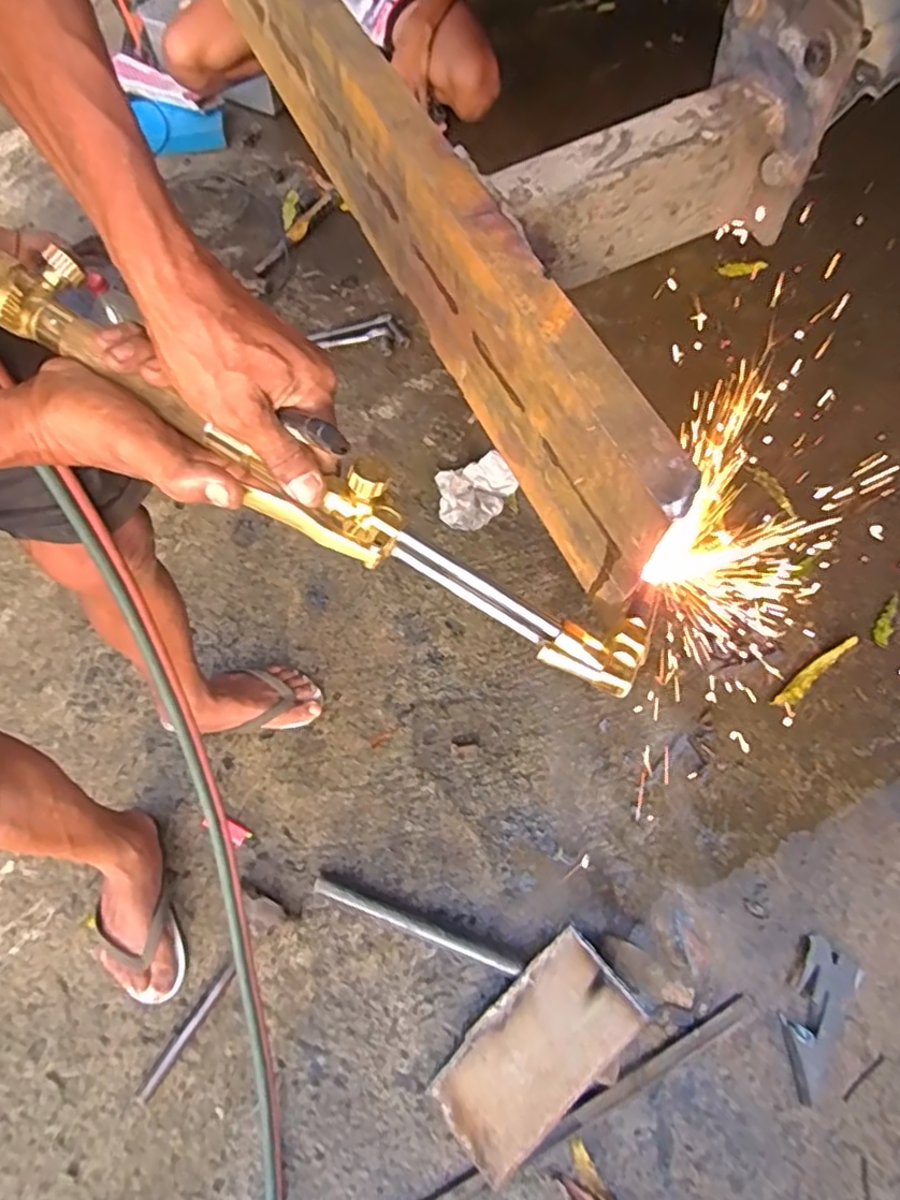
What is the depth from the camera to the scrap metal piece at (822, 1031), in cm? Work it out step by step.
Opposite edges: (843, 953), (799, 1101)
Real size parallel to the image plane ≈ 20.0 cm
Apparent size = √((843 − 799)² + (1101 − 953)²) = 154 px
Focal length ≈ 670 px
Depth = focal length × real size ÷ apparent size = 670 × 20.0 ÷ 154 = 87.0 cm
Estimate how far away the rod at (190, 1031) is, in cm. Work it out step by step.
Opposite edges: (233, 963), (138, 1101)
Real size parallel to the image plane ≈ 22.1 cm
Apparent size = √((233 − 138)² + (1101 − 963)²) = 168 px
Depth = focal length × real size ÷ apparent size = 670 × 22.1 ÷ 168 = 88.1 cm
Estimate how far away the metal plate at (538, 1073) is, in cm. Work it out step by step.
Opposite edges: (611, 969), (456, 1140)
Real size parallel to the image plane ≈ 28.5 cm
Apparent size = √((611 − 456)² + (1140 − 969)²) = 231 px
Depth = focal length × real size ÷ apparent size = 670 × 28.5 ÷ 231 = 82.7 cm
